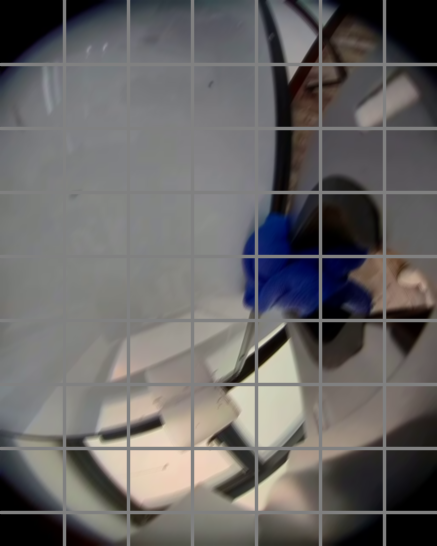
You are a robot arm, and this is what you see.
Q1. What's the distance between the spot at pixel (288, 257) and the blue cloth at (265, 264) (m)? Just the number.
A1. 0.02

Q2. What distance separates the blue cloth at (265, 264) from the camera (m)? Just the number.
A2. 0.09

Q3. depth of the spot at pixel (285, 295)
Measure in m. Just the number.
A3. 0.08

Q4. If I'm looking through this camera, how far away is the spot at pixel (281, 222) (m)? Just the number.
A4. 0.09

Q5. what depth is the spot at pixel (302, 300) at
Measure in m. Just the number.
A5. 0.07

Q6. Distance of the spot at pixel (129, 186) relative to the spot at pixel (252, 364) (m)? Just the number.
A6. 0.39

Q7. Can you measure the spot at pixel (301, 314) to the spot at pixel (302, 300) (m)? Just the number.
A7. 0.01

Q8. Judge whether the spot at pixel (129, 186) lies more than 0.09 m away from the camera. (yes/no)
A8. No.

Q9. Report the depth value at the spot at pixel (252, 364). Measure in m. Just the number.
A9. 0.29

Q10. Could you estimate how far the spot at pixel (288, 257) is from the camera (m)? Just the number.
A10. 0.08

